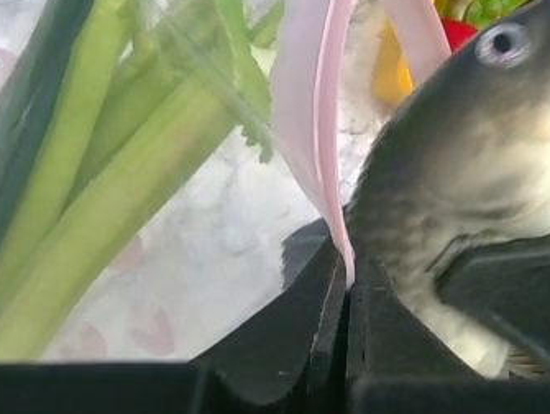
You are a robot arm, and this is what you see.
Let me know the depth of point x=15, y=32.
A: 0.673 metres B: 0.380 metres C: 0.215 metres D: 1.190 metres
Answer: B
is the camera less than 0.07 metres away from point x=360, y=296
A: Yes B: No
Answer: B
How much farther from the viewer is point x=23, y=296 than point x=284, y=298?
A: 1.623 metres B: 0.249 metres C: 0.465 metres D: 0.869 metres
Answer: B
